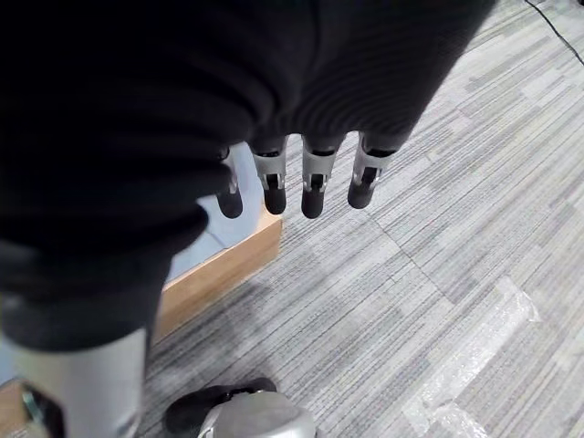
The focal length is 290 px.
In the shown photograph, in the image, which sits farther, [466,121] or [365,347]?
[466,121]

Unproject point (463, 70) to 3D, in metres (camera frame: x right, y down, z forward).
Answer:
(0.516, -0.454, 0.805)

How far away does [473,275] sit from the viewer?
602 millimetres

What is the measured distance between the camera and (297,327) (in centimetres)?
55.4

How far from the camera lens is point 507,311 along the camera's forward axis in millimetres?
576

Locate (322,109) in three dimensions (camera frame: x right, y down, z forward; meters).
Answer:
(0.011, -0.030, 0.070)

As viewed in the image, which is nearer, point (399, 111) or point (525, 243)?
point (399, 111)

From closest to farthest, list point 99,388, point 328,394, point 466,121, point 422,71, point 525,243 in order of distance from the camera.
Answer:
point 422,71 → point 99,388 → point 328,394 → point 525,243 → point 466,121

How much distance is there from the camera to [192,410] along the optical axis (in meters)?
0.492

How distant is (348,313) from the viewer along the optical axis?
569mm

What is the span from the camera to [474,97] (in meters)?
0.777

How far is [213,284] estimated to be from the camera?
503 mm

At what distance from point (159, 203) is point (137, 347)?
0.138 feet

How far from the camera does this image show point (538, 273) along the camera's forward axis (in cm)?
60.9

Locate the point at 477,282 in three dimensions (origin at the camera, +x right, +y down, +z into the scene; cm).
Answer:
(41.1, 10.2, 59.6)

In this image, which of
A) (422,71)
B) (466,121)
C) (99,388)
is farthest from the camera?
(466,121)

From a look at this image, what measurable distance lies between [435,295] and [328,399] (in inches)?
11.56

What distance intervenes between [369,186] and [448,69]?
8.8 centimetres

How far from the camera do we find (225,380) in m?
0.514

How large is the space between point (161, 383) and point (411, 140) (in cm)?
76.1

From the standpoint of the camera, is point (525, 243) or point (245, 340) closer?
point (245, 340)

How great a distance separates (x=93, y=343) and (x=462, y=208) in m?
0.754

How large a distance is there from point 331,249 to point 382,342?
203 mm
